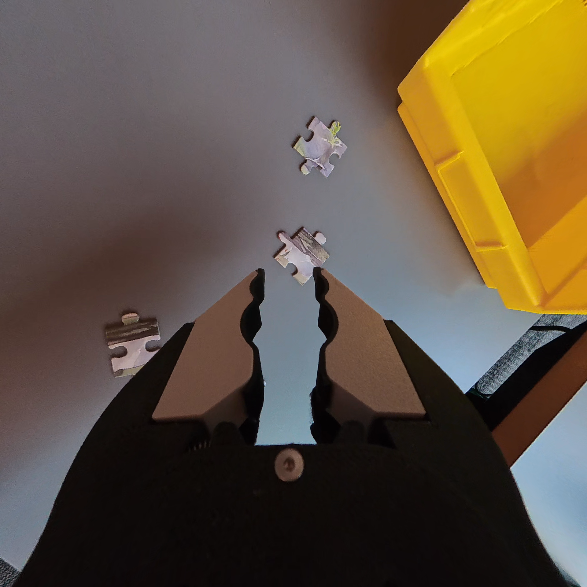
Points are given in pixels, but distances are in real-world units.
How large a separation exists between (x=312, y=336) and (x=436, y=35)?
0.917ft

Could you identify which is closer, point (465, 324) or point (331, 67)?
point (331, 67)

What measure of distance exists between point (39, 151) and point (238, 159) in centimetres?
11.7

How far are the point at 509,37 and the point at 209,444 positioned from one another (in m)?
0.391

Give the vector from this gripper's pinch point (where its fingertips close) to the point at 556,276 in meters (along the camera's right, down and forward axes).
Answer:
(0.224, -0.001, 0.055)

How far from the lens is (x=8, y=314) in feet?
0.488

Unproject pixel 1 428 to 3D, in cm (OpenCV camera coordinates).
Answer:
(-17.9, 8.3, 15.1)

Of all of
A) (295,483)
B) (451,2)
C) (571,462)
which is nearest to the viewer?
(295,483)

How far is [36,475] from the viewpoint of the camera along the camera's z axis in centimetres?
15.8

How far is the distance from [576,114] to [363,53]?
0.813ft

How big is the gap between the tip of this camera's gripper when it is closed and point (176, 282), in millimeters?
82

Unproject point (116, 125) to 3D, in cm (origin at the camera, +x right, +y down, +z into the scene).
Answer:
(-11.2, -10.7, 15.7)

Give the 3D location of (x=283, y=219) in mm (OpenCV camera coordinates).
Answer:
(-8, -57, 189)

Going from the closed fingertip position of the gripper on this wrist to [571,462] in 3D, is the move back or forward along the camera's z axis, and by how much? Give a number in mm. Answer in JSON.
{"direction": "forward", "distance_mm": 112}

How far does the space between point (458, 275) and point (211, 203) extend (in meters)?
0.229

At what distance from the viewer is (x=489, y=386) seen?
418 mm

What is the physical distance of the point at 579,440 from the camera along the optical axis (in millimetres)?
266

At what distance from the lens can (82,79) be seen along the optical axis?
150 mm

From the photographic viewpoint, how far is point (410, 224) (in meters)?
0.218

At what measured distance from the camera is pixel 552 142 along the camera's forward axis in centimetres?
25.2

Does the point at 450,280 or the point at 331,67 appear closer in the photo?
the point at 331,67

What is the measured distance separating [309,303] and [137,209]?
0.137 metres

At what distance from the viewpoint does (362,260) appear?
208 millimetres

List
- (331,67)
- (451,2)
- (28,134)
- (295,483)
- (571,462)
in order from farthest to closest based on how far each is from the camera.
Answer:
(571,462), (451,2), (331,67), (28,134), (295,483)

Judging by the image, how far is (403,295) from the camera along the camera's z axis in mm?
221

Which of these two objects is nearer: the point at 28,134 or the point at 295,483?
the point at 295,483

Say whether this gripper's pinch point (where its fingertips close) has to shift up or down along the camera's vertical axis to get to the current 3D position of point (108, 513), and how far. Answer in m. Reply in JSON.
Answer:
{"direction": "down", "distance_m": 0.052}
